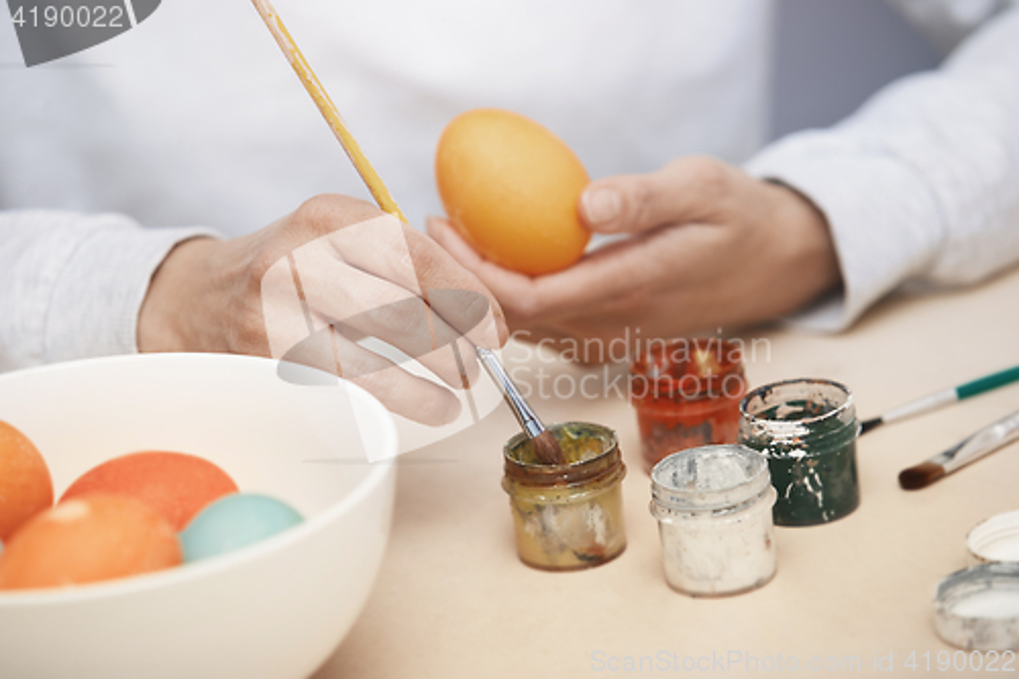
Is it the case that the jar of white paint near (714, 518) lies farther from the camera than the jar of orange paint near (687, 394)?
no
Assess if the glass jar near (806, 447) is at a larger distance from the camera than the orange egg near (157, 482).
yes
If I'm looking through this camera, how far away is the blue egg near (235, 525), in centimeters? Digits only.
33.8
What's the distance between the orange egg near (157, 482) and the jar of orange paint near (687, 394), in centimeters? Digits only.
19.7
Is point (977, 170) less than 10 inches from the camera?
no
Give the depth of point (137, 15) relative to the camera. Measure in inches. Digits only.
26.2
